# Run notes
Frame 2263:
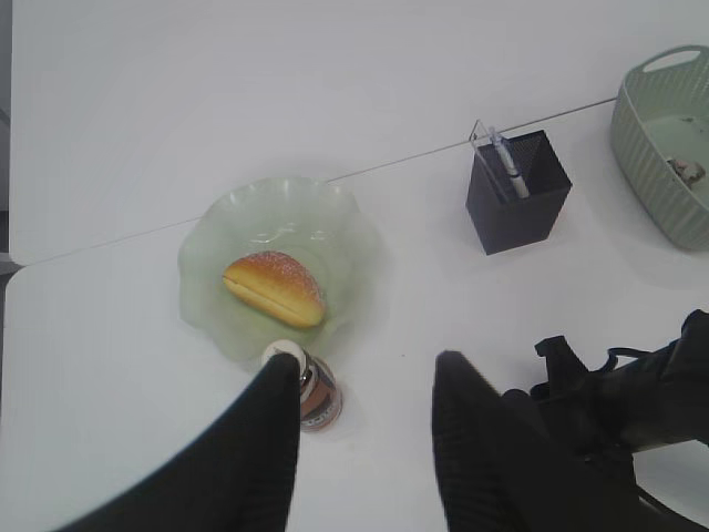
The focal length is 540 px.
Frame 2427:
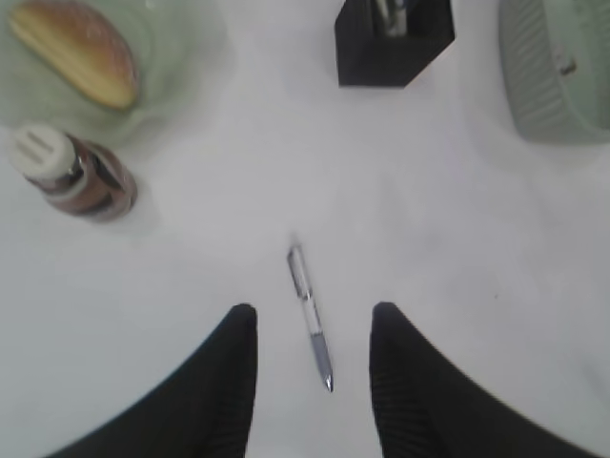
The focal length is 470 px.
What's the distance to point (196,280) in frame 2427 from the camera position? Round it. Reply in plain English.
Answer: Somewhere near 42 cm.
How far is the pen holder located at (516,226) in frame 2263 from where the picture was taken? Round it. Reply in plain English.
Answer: It's roughly 56 cm from the lens.
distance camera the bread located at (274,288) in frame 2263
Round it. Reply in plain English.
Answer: 55 cm or so.
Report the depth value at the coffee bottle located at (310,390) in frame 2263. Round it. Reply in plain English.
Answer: 44 cm.
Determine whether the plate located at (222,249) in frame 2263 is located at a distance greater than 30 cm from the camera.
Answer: yes
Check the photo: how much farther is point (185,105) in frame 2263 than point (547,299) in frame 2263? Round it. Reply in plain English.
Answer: 18 cm more distance.
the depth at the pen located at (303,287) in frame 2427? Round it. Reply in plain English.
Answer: Maybe 43 cm.
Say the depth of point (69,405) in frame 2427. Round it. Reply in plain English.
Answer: Depth: 39 cm.
